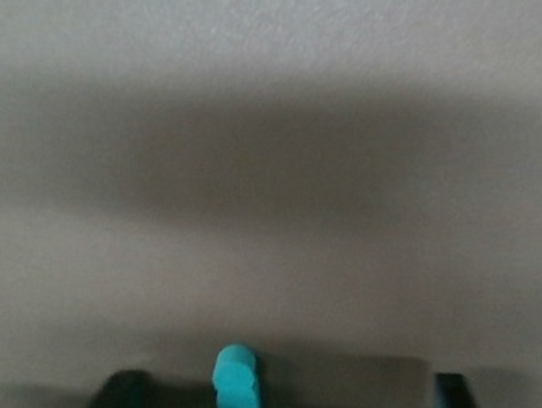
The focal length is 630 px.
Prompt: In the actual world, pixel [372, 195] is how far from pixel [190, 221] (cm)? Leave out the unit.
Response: 4.2

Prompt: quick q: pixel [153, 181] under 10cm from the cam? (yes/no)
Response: No.

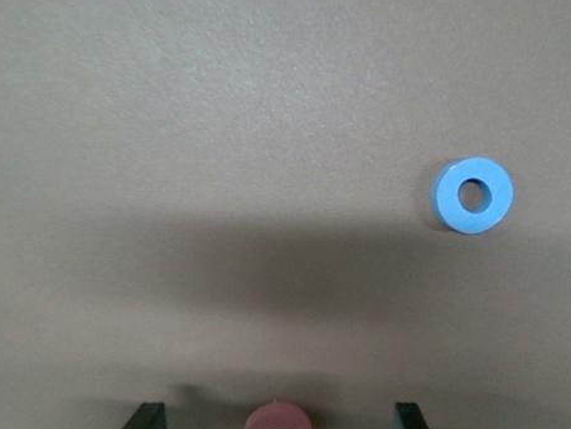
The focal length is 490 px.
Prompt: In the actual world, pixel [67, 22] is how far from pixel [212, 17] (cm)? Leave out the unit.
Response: 4.6

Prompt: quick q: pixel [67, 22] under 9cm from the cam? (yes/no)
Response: No.

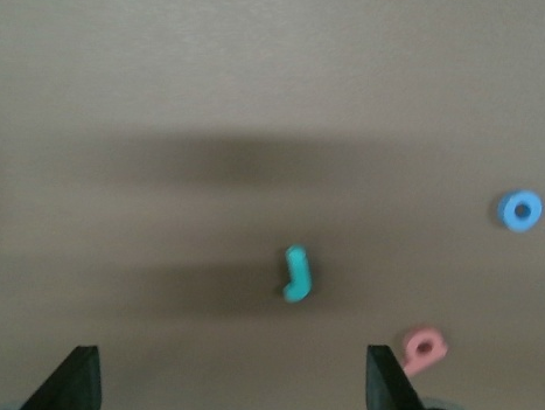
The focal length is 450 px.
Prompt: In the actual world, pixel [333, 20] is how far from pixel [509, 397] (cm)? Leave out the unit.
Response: 28.8

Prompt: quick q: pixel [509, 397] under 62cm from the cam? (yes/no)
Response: Yes.

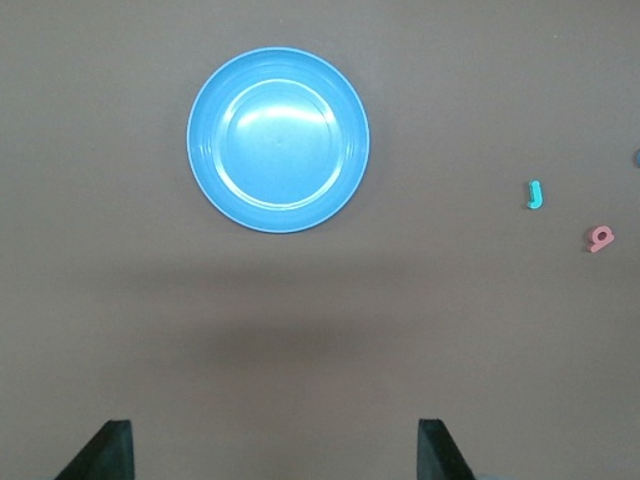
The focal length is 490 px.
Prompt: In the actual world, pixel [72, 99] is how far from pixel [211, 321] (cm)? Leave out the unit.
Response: 29.3

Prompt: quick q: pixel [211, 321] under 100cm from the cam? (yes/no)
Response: Yes.

